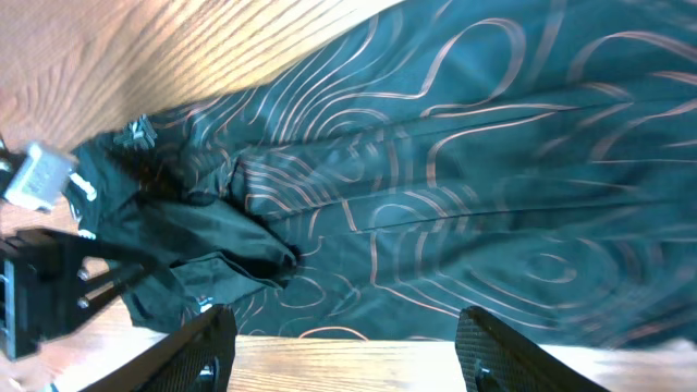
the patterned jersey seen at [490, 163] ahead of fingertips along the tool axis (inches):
5
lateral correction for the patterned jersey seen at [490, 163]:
right
